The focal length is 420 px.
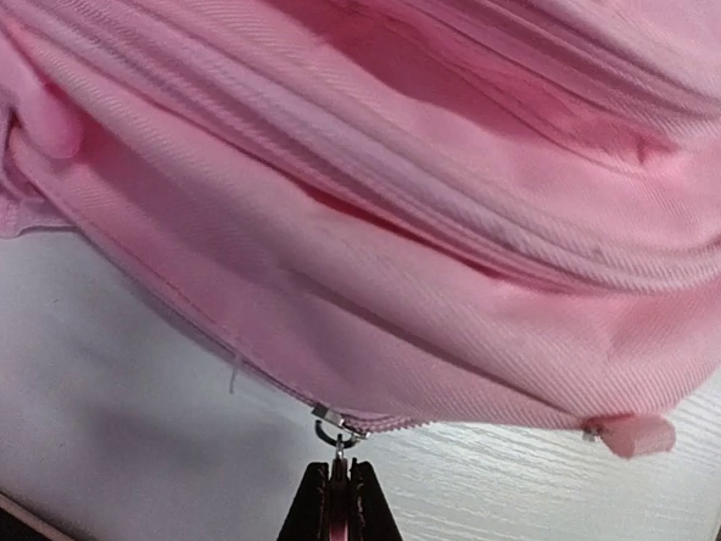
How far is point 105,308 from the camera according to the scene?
134 millimetres

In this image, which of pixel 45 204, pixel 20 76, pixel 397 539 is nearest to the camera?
pixel 397 539

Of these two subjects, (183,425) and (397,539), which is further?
(183,425)

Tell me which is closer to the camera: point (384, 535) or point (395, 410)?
point (384, 535)

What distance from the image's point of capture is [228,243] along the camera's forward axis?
0.387 ft

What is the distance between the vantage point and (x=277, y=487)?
0.416ft

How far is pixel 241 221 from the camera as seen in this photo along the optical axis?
0.374 feet

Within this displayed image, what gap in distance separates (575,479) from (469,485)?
0.157 feet

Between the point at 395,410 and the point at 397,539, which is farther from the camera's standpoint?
the point at 395,410

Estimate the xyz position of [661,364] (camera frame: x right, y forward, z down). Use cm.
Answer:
(11.0, 12.2, 3.4)

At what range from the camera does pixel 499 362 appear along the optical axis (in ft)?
0.379

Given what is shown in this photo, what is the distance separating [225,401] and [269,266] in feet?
0.172

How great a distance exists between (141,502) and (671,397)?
0.196 m

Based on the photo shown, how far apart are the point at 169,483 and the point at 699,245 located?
0.754ft

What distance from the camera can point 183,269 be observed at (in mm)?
124

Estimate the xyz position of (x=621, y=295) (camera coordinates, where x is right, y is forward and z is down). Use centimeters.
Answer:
(9.6, 13.1, 0.9)

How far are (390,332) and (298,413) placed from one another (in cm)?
4.7

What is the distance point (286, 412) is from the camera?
13.4cm

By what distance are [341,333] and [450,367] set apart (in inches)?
1.30

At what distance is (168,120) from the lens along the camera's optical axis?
0.370ft

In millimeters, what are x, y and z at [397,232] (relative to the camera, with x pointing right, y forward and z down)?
(11, 121, -11)

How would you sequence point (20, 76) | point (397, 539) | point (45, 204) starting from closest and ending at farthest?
point (397, 539) < point (20, 76) < point (45, 204)

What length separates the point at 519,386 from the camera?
0.117 meters
